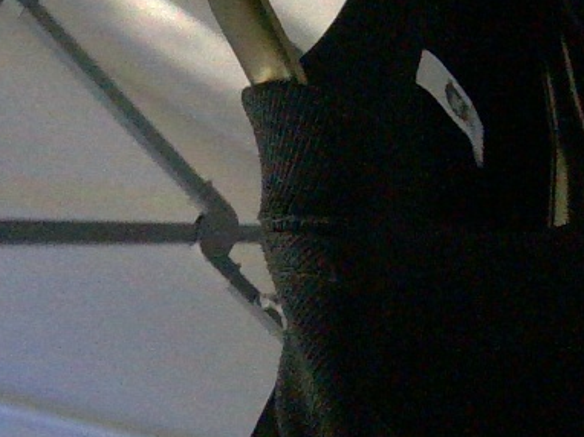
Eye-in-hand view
From where the camera stands, is point (531, 194) or point (335, 388) closer?
point (335, 388)
Compute the norm of the vector from point (298, 103) to point (314, 315).
about 2.5 centimeters
Guess how far point (314, 315) is from the lens.
about 7.1 centimeters
Estimate how far from the lens point (294, 115) is.
about 7.3 centimeters
Point (298, 103) is how far from the camera?
about 7.3 centimeters
how far away is point (323, 306) from the camera in this shot
about 7.1 centimeters
Find the distance between point (364, 416) and the camera.
about 7.2 centimeters
